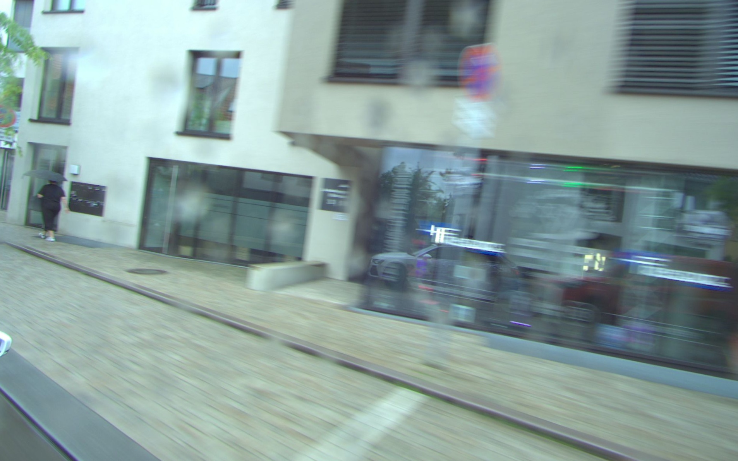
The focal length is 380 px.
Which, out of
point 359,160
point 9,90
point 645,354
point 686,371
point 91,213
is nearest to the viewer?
point 686,371

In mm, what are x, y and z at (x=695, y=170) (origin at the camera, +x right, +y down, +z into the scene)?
(4397, -776, 5164)

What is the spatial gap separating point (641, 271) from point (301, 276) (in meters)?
6.15

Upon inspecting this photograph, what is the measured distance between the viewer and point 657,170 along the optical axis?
535cm

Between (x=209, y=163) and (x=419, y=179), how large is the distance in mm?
7111

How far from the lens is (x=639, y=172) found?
18.2 feet

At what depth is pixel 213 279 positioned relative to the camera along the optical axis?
26.1 ft

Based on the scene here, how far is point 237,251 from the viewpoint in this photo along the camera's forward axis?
12.5 metres

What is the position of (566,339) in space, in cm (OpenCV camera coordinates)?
(314, 167, 603)

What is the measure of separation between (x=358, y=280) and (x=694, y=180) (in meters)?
6.96

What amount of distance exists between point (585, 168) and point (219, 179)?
1287cm

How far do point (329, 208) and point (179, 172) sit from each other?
6348 millimetres

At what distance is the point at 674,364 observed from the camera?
513 cm

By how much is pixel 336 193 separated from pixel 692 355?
7.55m

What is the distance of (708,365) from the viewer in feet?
17.0

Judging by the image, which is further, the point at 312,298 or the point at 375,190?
the point at 375,190

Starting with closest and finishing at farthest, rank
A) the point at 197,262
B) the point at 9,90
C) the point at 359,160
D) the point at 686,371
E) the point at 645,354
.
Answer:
the point at 686,371 → the point at 645,354 → the point at 359,160 → the point at 197,262 → the point at 9,90

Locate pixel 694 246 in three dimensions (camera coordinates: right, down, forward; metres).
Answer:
(4.40, 0.21, 5.15)

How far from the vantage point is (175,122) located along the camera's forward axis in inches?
447

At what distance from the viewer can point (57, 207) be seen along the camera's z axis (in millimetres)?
10998

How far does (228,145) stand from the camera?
35.4ft

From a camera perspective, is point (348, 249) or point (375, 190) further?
point (375, 190)
